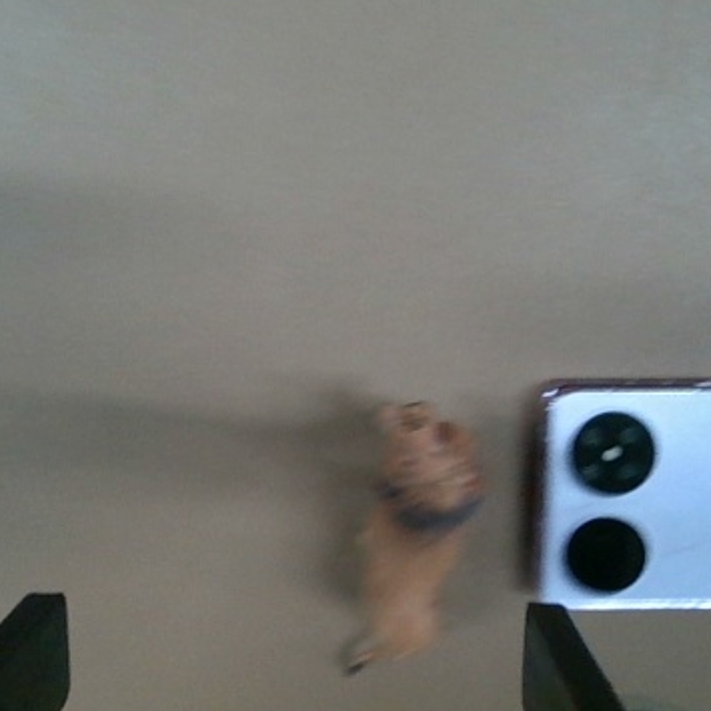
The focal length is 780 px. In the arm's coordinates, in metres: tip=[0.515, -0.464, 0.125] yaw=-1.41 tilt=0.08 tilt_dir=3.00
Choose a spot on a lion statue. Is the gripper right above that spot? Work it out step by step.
Lion statue: pixel (415, 527)
Going straight down, the gripper lands at: (327, 464)
Offset right in the picture: about 0.030 m
Offset up in the picture: about -0.007 m
Picture right, in the arm's axes = (cos(yaw), sin(yaw)) = (cos(-1.41), sin(-1.41)) = (0.160, -0.987)
Picture up, in the arm's axes = (-sin(yaw), cos(yaw)) = (0.987, 0.160)
Move = offset right * picture right + offset up * picture up = 0.030 * (0.160, -0.987) + (-0.007) * (0.987, 0.160) = (-0.002, -0.031) m
Goal = tip + move = (0.515, -0.464) + (-0.002, -0.031) = (0.513, -0.495) m
Distance to move = sqrt((-0.002)^2 + (-0.031)^2) = 0.031 m
Lined up (within 0.02 m)? 0.031 >= 0.02, so no
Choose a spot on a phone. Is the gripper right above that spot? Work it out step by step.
Phone: pixel (645, 493)
Going straight down, the gripper lands at: (327, 464)
Offset right in the picture: about 0.112 m
Offset up in the picture: about -0.006 m
Picture right, in the arm's axes = (cos(yaw), sin(yaw)) = (cos(-1.41), sin(-1.41)) = (0.160, -0.987)
Picture up, in the arm's axes = (-sin(yaw), cos(yaw)) = (0.987, 0.160)
Move = offset right * picture right + offset up * picture up = 0.112 * (0.160, -0.987) + (-0.006) * (0.987, 0.160) = (0.012, -0.112) m
Goal = tip + move = (0.515, -0.464) + (0.012, -0.112) = (0.527, -0.576) m
Distance to move = sqrt(0.012^2 + (-0.112)^2) = 0.113 m
Lined up (within 0.02 m)? 0.113 >= 0.02, so no
